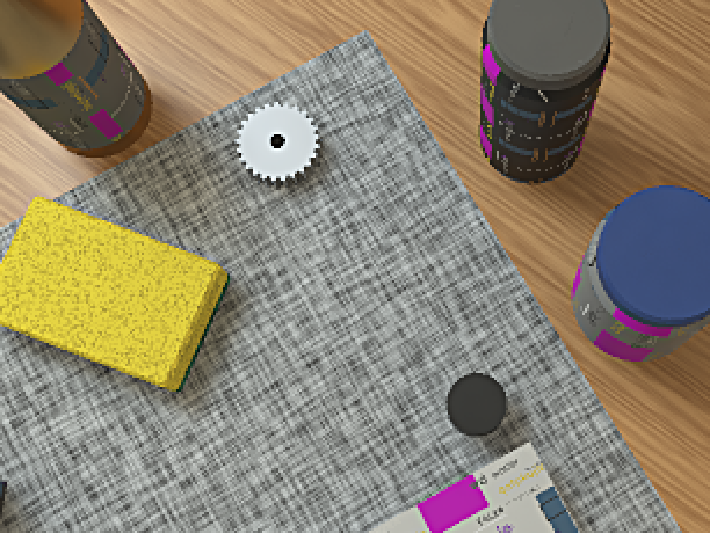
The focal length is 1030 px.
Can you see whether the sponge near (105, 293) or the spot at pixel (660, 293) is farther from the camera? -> The sponge near (105, 293)
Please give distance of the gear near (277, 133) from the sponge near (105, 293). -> About 5.1in
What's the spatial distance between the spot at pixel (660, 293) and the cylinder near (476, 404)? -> About 4.9in
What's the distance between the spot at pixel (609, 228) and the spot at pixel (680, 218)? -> About 1.4in
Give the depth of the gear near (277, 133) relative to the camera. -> About 23.5in
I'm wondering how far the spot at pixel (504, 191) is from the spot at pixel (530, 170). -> About 1.3in
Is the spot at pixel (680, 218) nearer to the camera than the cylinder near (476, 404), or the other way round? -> The spot at pixel (680, 218)
